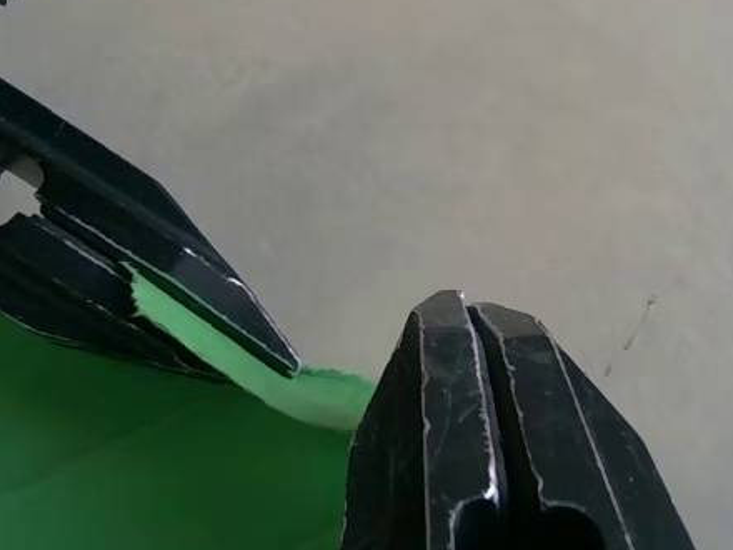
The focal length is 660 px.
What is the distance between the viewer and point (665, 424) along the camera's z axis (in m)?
0.11

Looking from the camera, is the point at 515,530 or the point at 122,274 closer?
the point at 515,530

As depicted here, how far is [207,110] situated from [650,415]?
120 millimetres

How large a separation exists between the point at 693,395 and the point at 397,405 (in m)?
0.07

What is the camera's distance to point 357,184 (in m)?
0.14

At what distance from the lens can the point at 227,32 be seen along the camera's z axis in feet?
0.58

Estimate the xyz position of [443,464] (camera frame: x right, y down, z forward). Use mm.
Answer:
(7, 18, 62)

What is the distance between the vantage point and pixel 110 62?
0.571 ft

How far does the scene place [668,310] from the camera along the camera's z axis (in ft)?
0.39

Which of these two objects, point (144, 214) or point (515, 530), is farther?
point (144, 214)

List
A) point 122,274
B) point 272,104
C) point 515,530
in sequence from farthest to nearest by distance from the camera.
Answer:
1. point 272,104
2. point 122,274
3. point 515,530

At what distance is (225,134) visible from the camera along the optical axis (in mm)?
155

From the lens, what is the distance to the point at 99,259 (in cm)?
11.6

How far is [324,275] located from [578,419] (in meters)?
0.07

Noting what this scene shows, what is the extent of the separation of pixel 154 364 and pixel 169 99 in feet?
0.24

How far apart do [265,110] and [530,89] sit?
64 mm

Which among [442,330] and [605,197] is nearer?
[442,330]

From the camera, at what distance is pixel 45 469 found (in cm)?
11.8

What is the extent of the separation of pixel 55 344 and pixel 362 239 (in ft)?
0.21

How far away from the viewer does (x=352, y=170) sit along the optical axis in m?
0.14

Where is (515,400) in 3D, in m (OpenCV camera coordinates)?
(0.016, 0.013, 0.067)

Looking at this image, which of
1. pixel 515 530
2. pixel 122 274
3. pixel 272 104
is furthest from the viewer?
pixel 272 104

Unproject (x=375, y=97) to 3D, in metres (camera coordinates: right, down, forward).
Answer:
(0.002, -0.043, 0.157)
